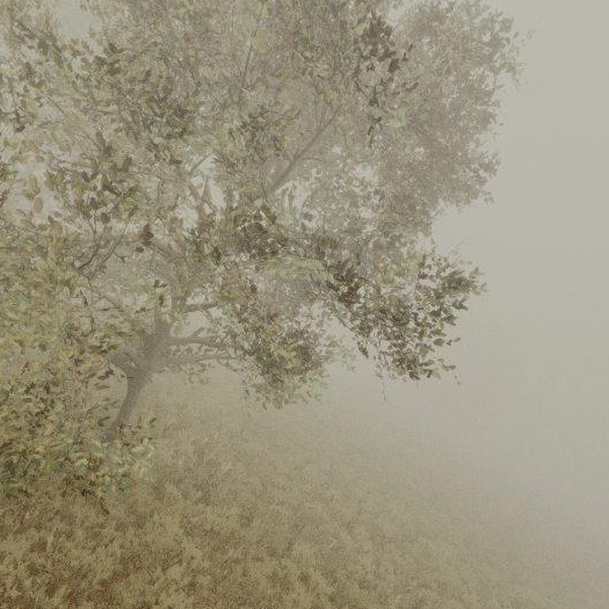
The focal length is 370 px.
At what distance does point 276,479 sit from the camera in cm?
1069

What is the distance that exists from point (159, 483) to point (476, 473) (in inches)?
1081

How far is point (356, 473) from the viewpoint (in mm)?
15387

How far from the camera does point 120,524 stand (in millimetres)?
6547

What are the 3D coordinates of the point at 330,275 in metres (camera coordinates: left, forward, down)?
(-0.37, 5.20, -0.40)

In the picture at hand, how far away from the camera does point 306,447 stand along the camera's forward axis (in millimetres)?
14632

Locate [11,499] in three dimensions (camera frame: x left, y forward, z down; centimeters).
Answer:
(422, 554, 282)

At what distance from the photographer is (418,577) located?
9267mm

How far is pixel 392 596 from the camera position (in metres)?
7.80

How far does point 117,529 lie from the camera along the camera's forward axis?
6.56 meters

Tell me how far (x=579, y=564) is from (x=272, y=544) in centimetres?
2127

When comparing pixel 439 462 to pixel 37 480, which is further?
pixel 439 462

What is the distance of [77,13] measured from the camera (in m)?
14.5

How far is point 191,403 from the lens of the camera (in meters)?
12.2

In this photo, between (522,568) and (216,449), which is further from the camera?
(522,568)

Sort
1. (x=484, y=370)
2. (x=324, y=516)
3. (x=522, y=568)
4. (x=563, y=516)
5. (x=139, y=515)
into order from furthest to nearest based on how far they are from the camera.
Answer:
1. (x=484, y=370)
2. (x=563, y=516)
3. (x=522, y=568)
4. (x=324, y=516)
5. (x=139, y=515)

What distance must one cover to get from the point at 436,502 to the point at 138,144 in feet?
55.9

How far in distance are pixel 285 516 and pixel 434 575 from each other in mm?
5102

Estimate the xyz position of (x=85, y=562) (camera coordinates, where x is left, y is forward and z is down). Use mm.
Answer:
(2996, 5204, 3542)

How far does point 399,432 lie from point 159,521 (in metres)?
26.3

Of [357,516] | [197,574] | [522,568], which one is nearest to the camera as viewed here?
[197,574]

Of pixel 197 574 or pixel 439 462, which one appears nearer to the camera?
pixel 197 574
